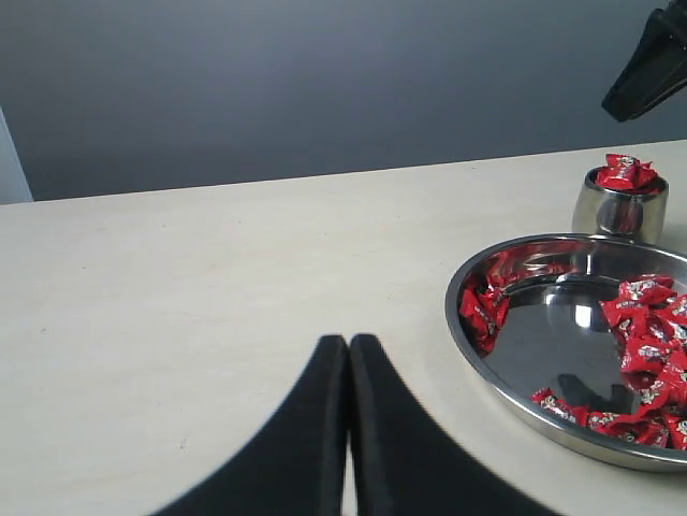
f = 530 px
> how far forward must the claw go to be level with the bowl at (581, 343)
around 26.3 centimetres
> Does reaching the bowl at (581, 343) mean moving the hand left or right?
right
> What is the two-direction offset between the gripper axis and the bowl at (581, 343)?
right by 18.8 centimetres; down by 15.7 centimetres
